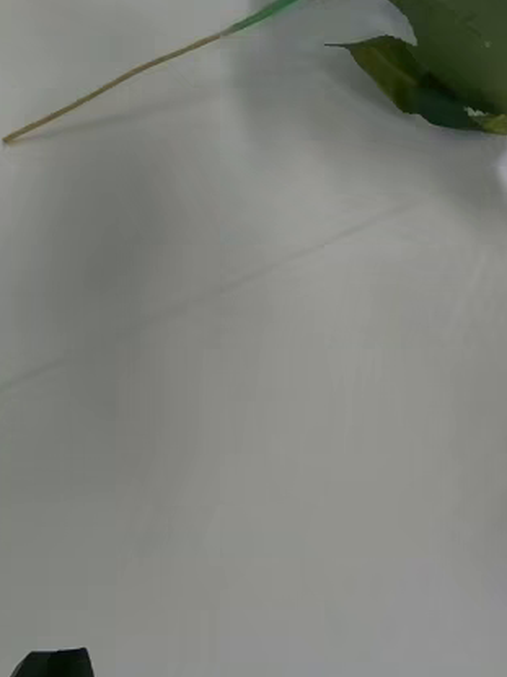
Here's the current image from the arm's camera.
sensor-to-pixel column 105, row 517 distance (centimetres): 27.0
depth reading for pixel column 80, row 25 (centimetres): 36.4
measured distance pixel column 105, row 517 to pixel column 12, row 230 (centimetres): 15.2
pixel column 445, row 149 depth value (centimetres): 29.9
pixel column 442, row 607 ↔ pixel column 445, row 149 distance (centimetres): 20.2
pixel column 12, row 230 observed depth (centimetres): 32.6
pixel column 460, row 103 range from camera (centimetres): 28.7
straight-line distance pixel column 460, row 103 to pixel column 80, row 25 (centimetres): 21.6
